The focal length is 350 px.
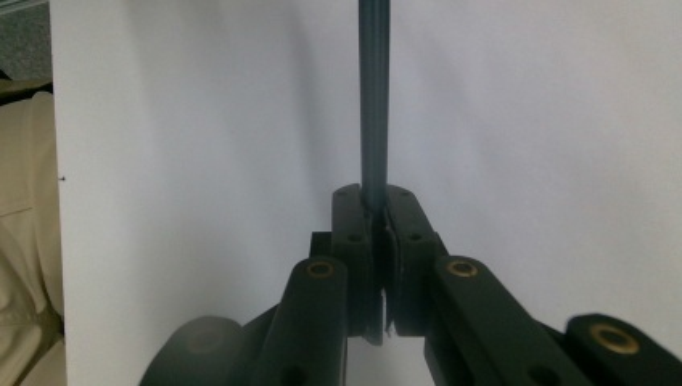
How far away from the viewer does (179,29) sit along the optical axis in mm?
185

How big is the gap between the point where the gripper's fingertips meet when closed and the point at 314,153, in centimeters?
5.8

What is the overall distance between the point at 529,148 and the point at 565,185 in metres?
0.022

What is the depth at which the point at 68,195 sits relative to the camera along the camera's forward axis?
0.531 feet

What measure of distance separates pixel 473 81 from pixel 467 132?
0.093ft

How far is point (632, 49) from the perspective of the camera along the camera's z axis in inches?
6.83

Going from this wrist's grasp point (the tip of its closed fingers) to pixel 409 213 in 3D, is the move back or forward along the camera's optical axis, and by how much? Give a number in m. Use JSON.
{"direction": "back", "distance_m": 0.025}

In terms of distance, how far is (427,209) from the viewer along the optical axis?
0.498ft

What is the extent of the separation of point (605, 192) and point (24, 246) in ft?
1.250

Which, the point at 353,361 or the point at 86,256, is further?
the point at 86,256

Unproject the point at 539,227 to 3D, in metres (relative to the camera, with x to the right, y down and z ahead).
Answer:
(0.085, 0.015, 0.148)

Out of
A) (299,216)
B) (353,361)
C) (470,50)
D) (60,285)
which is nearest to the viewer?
(353,361)

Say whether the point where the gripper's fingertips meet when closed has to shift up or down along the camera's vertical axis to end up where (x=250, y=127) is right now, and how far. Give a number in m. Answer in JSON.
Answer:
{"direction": "up", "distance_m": 0.037}

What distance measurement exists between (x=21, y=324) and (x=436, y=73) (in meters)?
0.341

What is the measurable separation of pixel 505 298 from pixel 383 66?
53 mm

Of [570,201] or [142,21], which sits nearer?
[570,201]

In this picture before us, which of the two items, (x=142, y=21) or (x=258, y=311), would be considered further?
(x=142, y=21)

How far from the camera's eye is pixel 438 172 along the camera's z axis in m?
0.157

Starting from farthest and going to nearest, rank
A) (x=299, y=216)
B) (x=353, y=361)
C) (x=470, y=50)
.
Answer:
(x=470, y=50) → (x=299, y=216) → (x=353, y=361)

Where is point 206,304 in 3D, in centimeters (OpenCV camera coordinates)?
(-5.5, 4.6, 14.4)

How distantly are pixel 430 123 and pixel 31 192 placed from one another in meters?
0.308

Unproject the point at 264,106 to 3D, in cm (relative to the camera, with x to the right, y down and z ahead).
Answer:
(-3.7, -4.2, 16.9)

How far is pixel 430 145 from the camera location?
0.527 feet

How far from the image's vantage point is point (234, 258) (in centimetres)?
14.9

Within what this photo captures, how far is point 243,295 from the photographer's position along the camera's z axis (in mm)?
144

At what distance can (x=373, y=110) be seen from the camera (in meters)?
0.082

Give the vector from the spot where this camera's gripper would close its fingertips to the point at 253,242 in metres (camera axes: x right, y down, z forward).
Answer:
(-0.046, 0.015, 0.038)
